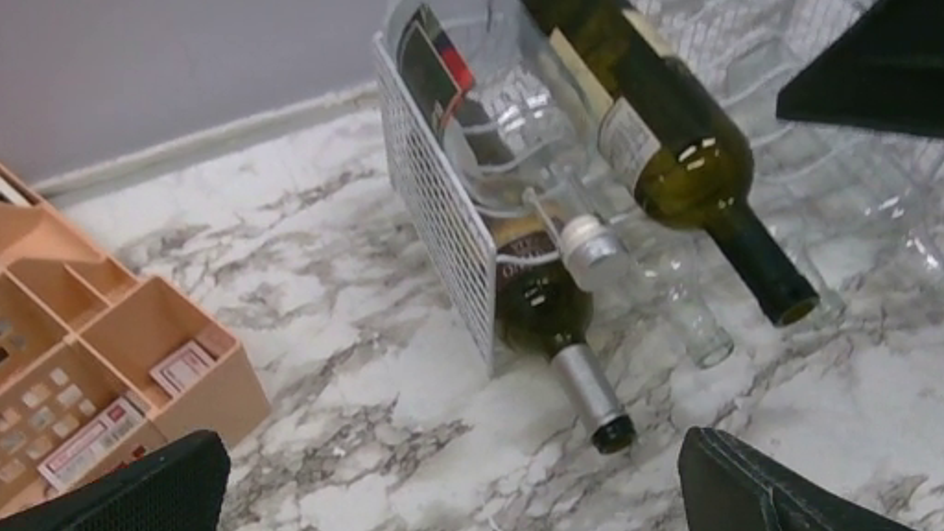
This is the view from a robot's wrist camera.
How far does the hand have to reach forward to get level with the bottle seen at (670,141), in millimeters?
approximately 305 millimeters
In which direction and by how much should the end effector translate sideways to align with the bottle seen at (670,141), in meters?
right: 0.114 meters
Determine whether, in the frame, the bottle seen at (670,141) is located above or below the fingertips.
above
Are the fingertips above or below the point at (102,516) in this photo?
above
